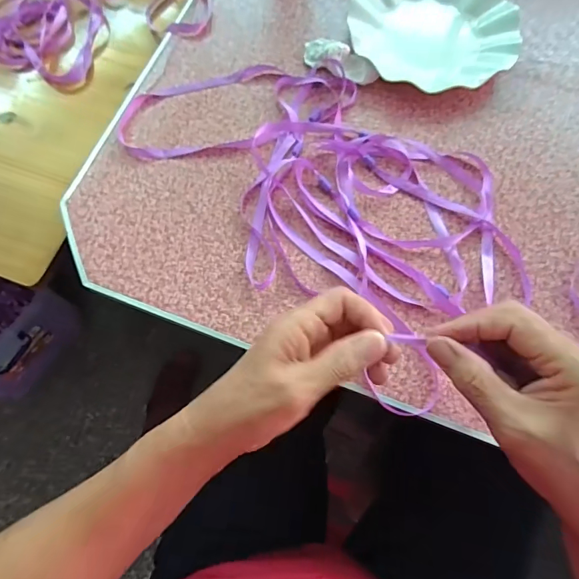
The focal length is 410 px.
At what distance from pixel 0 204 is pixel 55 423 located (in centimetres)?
85.0

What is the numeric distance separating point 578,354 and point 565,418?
3.5 centimetres

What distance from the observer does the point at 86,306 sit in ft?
3.65

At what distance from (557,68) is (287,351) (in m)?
0.46

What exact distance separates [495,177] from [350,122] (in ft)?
0.52

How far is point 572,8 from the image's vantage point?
48.8cm

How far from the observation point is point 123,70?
0.51 m

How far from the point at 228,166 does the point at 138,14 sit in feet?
0.91

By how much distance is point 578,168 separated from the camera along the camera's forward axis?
1.371ft

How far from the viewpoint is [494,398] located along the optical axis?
232 mm

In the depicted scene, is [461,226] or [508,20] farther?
[508,20]

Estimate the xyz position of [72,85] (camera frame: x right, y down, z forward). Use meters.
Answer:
(-0.264, -0.248, 0.493)

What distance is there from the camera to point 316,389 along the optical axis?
246 mm

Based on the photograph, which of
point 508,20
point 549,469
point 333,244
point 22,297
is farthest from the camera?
point 22,297

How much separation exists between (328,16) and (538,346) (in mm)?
451

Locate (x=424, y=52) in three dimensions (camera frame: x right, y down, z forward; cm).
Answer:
(15.1, -26.6, 45.9)

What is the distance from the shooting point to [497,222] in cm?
39.9

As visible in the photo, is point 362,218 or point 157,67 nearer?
point 362,218

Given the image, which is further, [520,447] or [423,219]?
[423,219]

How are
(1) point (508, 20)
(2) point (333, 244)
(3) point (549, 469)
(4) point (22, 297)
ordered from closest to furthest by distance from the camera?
1. (3) point (549, 469)
2. (2) point (333, 244)
3. (1) point (508, 20)
4. (4) point (22, 297)

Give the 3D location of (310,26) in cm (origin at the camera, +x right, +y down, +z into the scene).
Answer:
(2.5, -31.2, 48.3)

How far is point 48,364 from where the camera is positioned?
105.6 cm

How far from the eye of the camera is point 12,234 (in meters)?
0.43
